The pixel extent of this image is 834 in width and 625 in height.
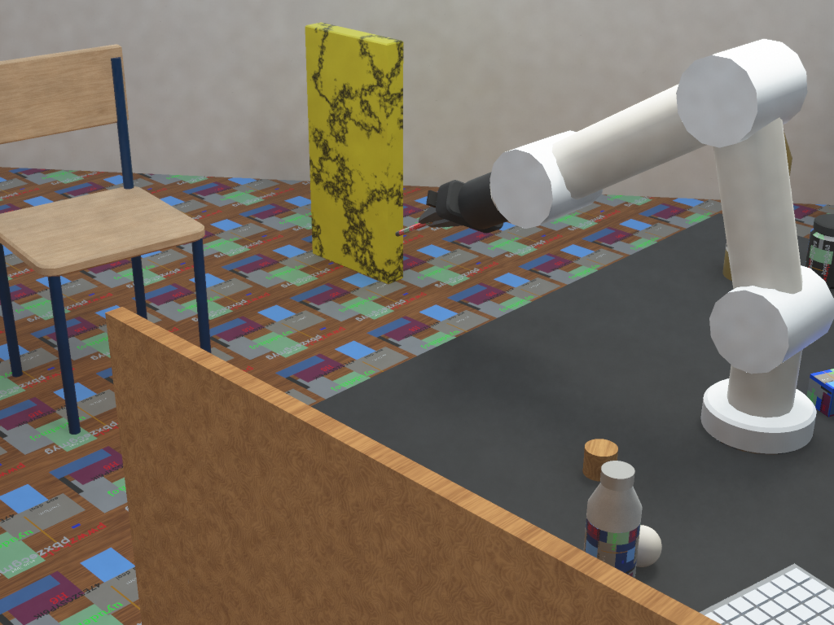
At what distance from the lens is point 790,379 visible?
1329 mm

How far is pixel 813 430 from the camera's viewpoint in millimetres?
1358

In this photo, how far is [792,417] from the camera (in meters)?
1.34

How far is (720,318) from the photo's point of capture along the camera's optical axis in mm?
1315

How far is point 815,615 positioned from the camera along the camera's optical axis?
106.7cm

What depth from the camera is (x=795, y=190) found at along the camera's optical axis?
177.73 inches

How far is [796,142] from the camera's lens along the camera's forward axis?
4436 millimetres

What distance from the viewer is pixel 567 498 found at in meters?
1.26

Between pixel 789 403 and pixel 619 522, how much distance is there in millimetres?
374

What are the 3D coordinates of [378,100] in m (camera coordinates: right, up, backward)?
(-0.116, 0.639, -3.595)

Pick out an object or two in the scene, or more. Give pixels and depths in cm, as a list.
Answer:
- cylinder (598, 456): 127.4 cm

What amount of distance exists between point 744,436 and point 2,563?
1763 mm

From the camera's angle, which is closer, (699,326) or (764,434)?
(764,434)

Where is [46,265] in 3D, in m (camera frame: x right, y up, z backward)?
(-0.868, 0.110, -2.796)

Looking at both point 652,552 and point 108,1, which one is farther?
point 108,1

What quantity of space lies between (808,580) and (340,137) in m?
2.84

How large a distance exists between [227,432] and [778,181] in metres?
0.63

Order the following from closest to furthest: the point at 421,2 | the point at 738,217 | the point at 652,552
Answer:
the point at 652,552 → the point at 738,217 → the point at 421,2
